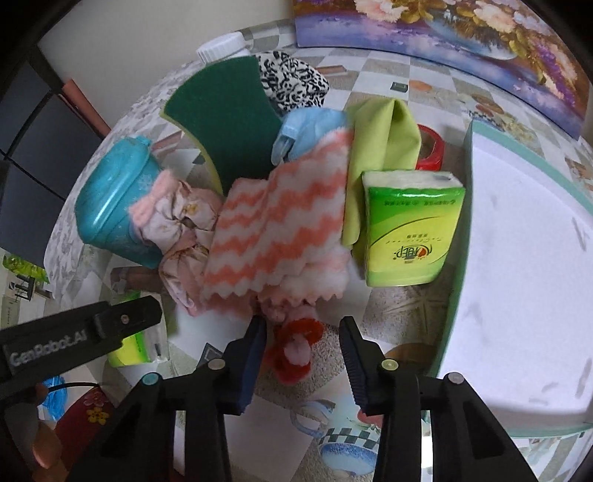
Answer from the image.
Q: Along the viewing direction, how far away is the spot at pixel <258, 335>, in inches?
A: 4.1 inches.
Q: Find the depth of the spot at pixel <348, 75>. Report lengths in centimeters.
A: 21.7 centimeters.
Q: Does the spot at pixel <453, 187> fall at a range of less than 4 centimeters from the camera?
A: No.
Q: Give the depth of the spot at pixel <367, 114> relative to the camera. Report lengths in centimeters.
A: 9.2 centimeters.
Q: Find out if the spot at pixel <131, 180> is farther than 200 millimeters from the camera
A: No.
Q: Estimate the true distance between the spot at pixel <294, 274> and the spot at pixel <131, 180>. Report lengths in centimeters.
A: 11.8 centimeters.
